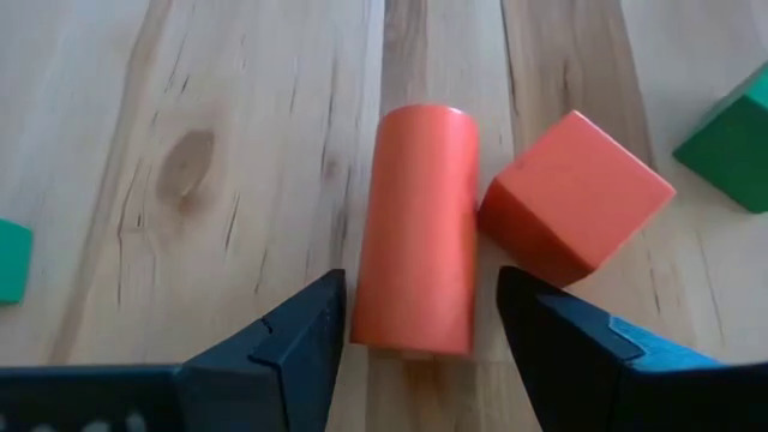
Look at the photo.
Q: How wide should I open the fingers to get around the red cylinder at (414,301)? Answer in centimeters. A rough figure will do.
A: It measures about 3 cm.
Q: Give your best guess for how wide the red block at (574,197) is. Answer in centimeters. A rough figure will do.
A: 4 cm or so.
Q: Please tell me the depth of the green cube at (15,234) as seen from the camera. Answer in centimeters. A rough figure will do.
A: The camera is 12 cm from the green cube at (15,234).
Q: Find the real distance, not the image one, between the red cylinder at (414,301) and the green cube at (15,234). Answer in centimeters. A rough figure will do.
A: About 13 cm apart.
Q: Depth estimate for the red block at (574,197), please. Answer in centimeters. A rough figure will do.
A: Looks like 9 cm.
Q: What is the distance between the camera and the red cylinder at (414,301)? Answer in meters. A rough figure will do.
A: 0.09 m or so.
